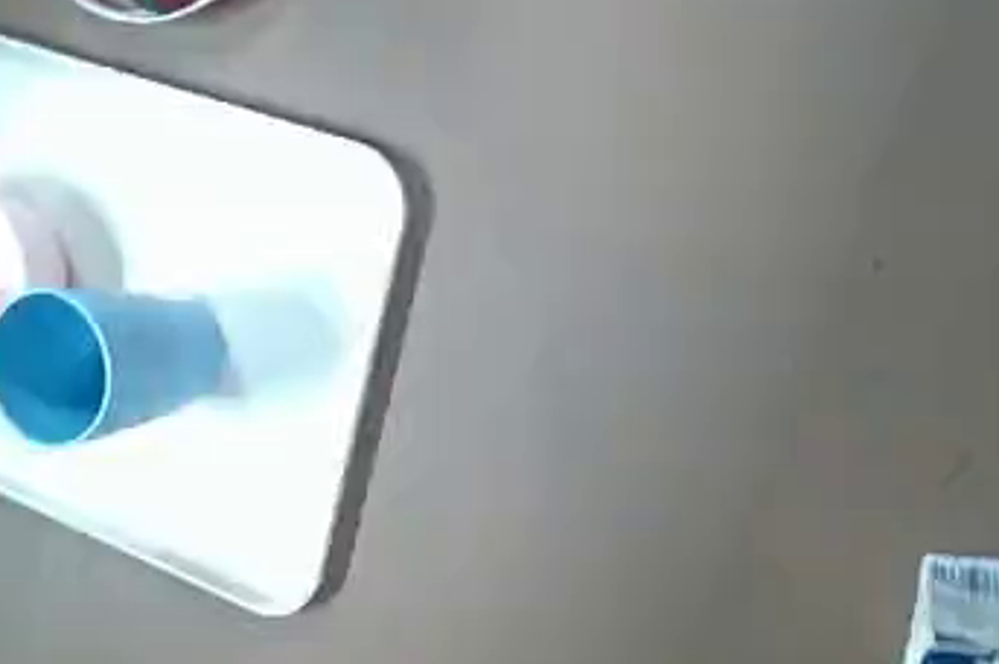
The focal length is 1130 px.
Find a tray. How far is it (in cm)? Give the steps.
Pixel: (173, 193)
Opposite edges: (40, 512), (166, 87)
Size in pixels = √((166 - 40)² + (512 - 87)²) = 443 px
Physical size ≈ 26.7 cm
Distance from the camera = focal length × physical size / size in pixels = 1130 × 26.7 / 443 = 68.1 cm
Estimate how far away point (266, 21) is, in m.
0.60
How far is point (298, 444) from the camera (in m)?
0.61
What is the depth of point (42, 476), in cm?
67.7
